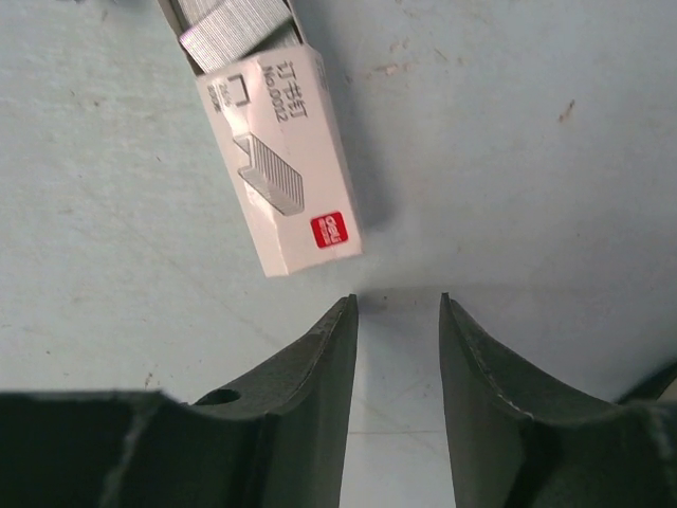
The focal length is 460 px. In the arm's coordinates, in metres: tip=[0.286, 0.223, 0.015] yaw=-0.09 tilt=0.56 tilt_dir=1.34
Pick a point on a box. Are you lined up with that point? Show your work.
Box: at (264, 94)
Going straight down, the gripper lands at: (395, 299)
Error right in the picture ~ -0.033 m
Error up in the picture ~ 0.065 m
Picture right, in the arm's axes = (cos(yaw), sin(yaw)) = (cos(-0.09), sin(-0.09)) = (0.996, -0.090)
Picture up, in the arm's axes = (-sin(yaw), cos(yaw)) = (0.090, 0.996)
Move = error right * picture right + error up * picture up = -0.033 * (0.996, -0.090) + 0.065 * (0.090, 0.996) = (-0.027, 0.068) m
Target = tip + move = (0.286, 0.223) + (-0.027, 0.068) = (0.259, 0.291) m
Length of the move = sqrt((-0.027)**2 + 0.068**2) = 0.073 m
Lined up (within 0.02 m)? 0.073 >= 0.02, so no
